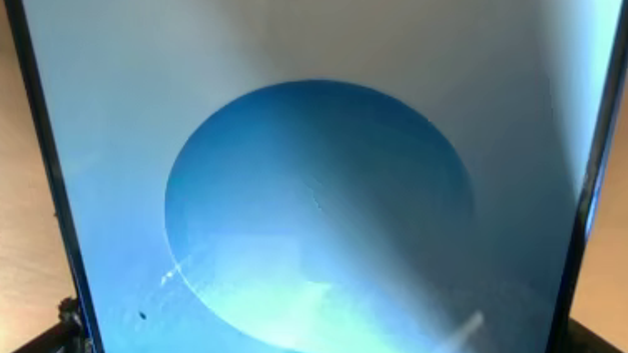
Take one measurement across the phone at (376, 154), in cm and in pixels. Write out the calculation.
Real size ≈ 7.5 cm
Edges: (44, 154), (605, 154)
Size in the image = 605 − 44 = 561 px
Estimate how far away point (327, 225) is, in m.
0.076
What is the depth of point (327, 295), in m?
0.081
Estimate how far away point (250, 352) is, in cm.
8.6
